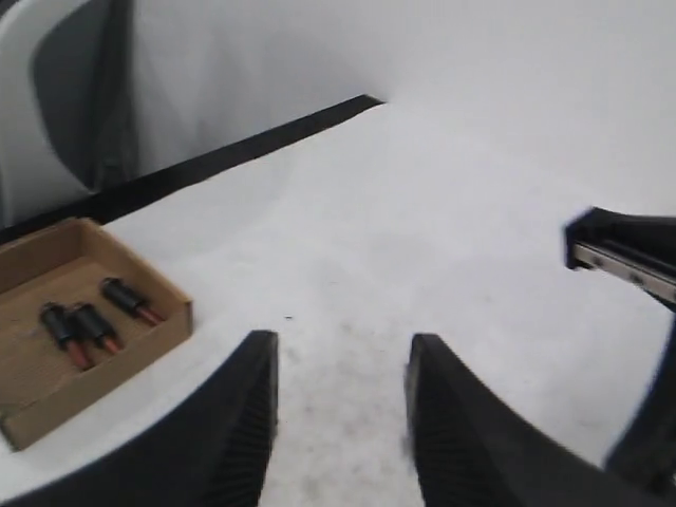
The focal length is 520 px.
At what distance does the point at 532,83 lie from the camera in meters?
0.71

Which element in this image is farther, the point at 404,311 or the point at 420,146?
the point at 420,146

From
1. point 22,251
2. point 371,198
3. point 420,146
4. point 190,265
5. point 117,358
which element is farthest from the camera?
point 420,146

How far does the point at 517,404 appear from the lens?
43.1 centimetres

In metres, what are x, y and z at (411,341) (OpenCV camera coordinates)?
(0.065, 0.100, 0.472)

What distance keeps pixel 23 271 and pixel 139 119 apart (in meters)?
0.46

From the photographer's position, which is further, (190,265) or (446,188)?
(446,188)

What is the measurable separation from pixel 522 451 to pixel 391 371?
0.38 m

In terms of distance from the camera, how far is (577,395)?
445 mm

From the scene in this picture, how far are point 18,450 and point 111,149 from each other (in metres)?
0.58

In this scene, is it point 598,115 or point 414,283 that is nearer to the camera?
point 414,283

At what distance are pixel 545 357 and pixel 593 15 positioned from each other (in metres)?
0.41

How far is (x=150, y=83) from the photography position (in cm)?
132.9

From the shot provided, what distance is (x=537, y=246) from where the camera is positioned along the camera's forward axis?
613mm

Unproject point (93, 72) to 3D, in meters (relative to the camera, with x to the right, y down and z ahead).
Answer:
(-0.326, -0.211, 0.699)

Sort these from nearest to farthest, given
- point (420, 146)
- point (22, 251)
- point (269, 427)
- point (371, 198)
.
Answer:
point (269, 427)
point (22, 251)
point (371, 198)
point (420, 146)

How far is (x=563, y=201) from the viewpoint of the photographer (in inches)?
27.81

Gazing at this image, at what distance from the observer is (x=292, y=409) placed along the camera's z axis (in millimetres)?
403

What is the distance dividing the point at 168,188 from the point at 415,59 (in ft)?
1.42

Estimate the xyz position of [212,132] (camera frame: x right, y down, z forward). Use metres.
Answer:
(-0.303, -0.236, 1.254)

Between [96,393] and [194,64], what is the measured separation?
938mm

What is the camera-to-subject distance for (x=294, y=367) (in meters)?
0.43

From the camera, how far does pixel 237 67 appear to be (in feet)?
3.56
